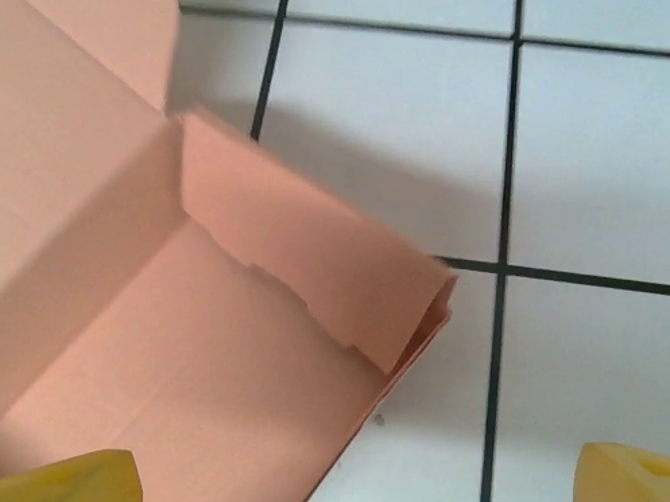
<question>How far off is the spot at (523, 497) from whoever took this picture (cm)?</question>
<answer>Approximately 16.6 centimetres.</answer>
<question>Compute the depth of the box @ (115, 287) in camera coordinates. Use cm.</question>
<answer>Approximately 19.2 centimetres.</answer>
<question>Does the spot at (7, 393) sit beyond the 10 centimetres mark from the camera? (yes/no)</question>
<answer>Yes.</answer>
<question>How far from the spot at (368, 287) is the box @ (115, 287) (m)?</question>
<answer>Approximately 0.094 metres.</answer>
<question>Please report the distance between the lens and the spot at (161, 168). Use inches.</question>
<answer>Approximately 6.9 inches.</answer>
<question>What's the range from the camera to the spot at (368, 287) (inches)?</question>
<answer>Approximately 6.4 inches.</answer>
